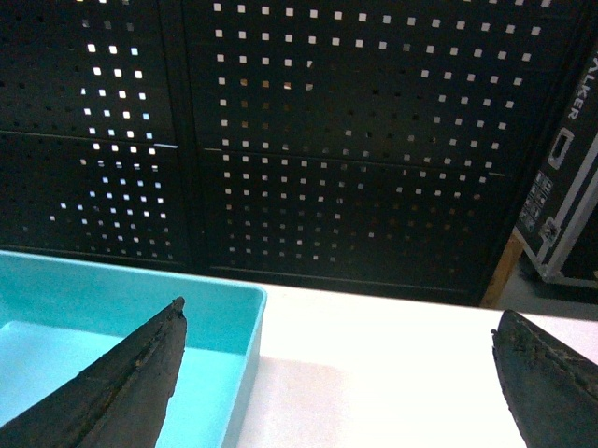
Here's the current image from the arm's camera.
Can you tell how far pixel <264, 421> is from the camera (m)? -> 0.366 m
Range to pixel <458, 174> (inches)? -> 27.4 in
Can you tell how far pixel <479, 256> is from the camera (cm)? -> 78.7 cm
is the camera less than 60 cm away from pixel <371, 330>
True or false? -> true
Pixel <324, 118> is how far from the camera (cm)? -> 65.6 cm
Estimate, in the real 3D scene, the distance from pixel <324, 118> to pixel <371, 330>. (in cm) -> 37.9 cm
